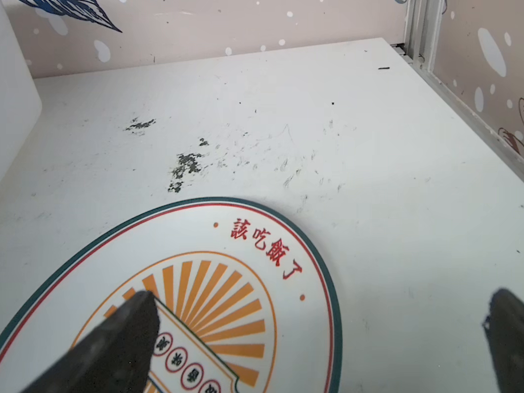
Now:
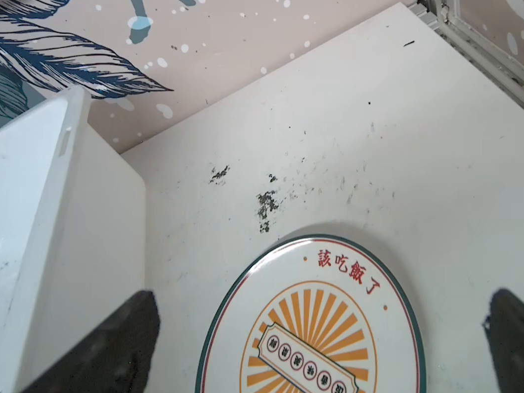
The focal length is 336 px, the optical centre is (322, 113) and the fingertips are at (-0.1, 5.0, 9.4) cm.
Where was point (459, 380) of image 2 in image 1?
out of view
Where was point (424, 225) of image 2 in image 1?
[368, 223]
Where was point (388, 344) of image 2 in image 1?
[294, 344]
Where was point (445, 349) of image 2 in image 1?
[366, 366]
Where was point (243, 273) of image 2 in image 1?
[124, 224]
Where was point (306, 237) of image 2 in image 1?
[227, 200]
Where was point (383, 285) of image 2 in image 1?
[306, 271]
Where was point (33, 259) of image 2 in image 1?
out of view
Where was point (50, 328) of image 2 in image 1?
out of view
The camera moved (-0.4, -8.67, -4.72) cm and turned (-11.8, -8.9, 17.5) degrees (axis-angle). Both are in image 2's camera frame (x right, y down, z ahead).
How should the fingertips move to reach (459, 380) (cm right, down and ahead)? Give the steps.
In image 1: out of view, so can't triangulate
Depth by eye ≈ 22.7 cm
Right of the camera ≈ 9.2 cm
Down from the camera ≈ 16.9 cm
From the fingertips = (right, down, depth) - fingertips = (9.2, 16.9, 22.7) - (-0.1, 5.0, 9.4) = (9.3, 11.9, 13.3) cm
If I closed now, would that point be between the fingertips? no
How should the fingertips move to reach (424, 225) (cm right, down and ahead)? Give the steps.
In image 1: (368, 223)
Lens distortion: small
With the camera's turn undone = (368, 223) rotated by (11.8, 8.9, -17.5) degrees = (440, 127)
Parallax in y = 127 - 225 = -98 px
Pixels from centre = 127 - 113 = 14 px
Depth = (focal length · move down - pixels from centre · move ahead) / parallax = (336 · (-8.67) - 14 · (-4.72)) / (-98) = (-2913.12 - (-66.08)) / (-98) = -2847.04 / (-98) = 29.1 cm
Right of the camera ≈ 8.8 cm
Down from the camera ≈ 9.0 cm
From the fingertips = (right, down, depth) - fingertips = (8.8, 9.0, 29.1) - (-0.1, 5.0, 9.4) = (8.9, 4.0, 19.7) cm
If I closed now, would that point be between the fingertips? no
